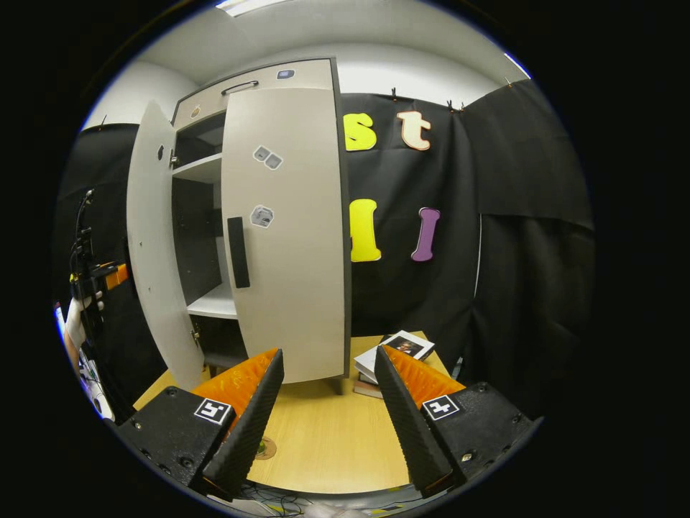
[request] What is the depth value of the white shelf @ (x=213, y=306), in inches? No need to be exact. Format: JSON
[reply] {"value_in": 20}
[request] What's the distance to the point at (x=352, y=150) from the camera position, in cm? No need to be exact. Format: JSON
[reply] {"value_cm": 90}
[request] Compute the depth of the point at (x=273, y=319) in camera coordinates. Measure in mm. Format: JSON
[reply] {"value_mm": 451}
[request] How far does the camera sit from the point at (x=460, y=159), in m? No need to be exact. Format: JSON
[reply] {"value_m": 0.93}
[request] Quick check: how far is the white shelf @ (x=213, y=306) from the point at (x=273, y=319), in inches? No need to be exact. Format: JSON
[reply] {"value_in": 9}
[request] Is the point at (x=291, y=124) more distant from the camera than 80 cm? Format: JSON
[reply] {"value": false}
